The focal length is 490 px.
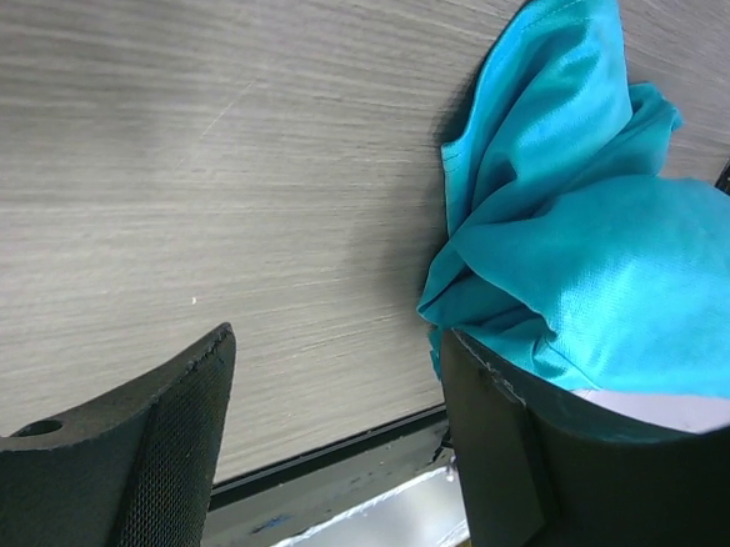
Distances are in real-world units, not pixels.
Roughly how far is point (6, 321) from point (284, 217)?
0.386 ft

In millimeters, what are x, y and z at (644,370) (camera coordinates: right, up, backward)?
(149, -52, -263)

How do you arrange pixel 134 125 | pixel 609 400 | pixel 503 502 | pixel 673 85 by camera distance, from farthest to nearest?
pixel 609 400 → pixel 673 85 → pixel 134 125 → pixel 503 502

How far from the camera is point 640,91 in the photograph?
0.30 m

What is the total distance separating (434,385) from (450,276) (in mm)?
175

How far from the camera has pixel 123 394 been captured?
0.09 m

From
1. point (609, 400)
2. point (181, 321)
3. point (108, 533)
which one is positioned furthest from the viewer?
point (609, 400)

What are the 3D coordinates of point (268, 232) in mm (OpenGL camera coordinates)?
(-45, 19, -227)

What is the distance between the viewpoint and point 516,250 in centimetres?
25.5

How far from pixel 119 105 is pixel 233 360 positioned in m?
0.09

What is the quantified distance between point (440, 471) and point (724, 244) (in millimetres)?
466

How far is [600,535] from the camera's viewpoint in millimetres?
63

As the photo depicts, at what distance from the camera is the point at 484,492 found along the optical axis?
0.11m

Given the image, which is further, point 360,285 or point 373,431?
point 373,431

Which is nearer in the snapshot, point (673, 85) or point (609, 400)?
point (673, 85)

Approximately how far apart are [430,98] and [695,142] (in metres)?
0.34

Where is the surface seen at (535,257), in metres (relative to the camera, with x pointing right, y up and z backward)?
(0.086, 0.008, -0.249)

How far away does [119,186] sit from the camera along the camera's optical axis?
0.573 ft

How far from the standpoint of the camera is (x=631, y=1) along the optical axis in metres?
0.27

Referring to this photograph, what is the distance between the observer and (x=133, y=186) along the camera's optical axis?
0.582 feet

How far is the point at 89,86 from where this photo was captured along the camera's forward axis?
0.15 meters

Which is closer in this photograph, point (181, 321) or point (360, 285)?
point (181, 321)

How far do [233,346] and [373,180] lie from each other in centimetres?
12.5
